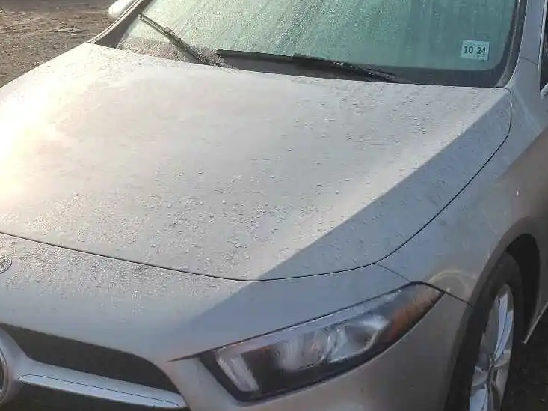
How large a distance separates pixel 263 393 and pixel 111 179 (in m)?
0.84

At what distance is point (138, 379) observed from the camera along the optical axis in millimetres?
2044

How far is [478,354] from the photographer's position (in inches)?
98.1

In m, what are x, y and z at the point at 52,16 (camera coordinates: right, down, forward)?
(-2.74, -2.33, 11.69)

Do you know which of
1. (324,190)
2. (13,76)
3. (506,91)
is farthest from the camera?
(13,76)

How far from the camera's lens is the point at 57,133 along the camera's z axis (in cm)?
290

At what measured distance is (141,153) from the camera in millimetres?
2723

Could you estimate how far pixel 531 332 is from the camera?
3441 millimetres

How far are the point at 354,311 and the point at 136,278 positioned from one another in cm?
51

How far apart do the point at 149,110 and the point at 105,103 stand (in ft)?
0.59

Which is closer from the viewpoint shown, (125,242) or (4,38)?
(125,242)

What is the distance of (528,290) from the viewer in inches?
119

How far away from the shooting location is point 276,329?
2.06 m

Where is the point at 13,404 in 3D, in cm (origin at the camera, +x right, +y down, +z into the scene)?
(-61, 46, 215)

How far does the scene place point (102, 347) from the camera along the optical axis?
2053 mm

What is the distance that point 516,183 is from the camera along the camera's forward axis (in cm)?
278

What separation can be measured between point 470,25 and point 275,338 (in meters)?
1.64

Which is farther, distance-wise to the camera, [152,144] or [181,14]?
[181,14]

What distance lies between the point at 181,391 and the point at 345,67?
1.53 meters

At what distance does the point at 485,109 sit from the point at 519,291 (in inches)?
22.6

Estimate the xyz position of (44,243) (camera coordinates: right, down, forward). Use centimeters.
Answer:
(-56, 9, 230)

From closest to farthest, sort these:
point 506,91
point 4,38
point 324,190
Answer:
point 324,190 < point 506,91 < point 4,38
